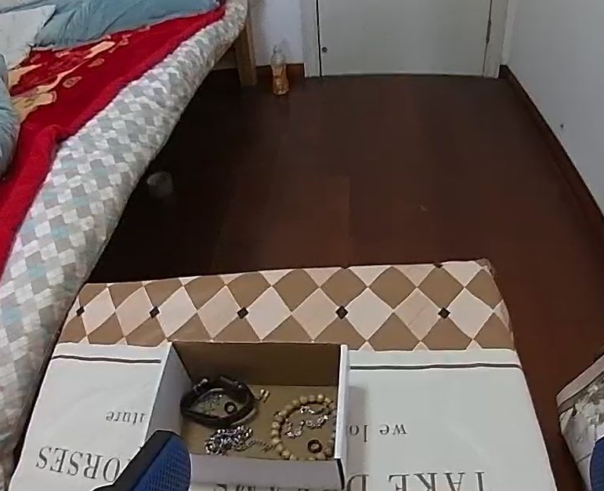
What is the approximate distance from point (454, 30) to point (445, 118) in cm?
54.9

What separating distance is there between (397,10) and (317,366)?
6.522 ft

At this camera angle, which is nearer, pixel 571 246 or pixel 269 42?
pixel 571 246

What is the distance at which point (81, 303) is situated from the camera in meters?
0.631

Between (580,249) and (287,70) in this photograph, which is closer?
(580,249)

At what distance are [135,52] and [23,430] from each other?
1168 millimetres

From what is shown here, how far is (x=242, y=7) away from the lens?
1.735 meters

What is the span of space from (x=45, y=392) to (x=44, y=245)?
0.288m

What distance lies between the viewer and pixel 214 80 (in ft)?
7.533

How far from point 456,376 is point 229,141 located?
1.544 meters

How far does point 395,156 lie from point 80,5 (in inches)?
60.48

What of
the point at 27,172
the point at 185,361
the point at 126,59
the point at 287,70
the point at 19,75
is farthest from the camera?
the point at 287,70

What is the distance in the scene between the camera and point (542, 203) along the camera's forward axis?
140.2 cm

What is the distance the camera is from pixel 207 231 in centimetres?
144.4

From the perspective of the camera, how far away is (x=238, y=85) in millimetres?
2282

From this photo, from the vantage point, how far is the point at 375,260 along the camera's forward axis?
127.6cm

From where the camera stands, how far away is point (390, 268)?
0.610 metres

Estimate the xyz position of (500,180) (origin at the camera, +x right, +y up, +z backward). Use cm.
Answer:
(65.3, 22.7, -150.5)

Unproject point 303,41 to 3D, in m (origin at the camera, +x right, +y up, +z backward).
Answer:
(-0.023, 0.963, -2.156)

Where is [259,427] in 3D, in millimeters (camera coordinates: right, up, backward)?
(-47, -181, -464)

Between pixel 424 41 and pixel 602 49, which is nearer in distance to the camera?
pixel 602 49

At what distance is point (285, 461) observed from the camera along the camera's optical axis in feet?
1.202

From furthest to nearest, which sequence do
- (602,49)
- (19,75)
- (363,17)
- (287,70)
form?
1. (287,70)
2. (363,17)
3. (19,75)
4. (602,49)
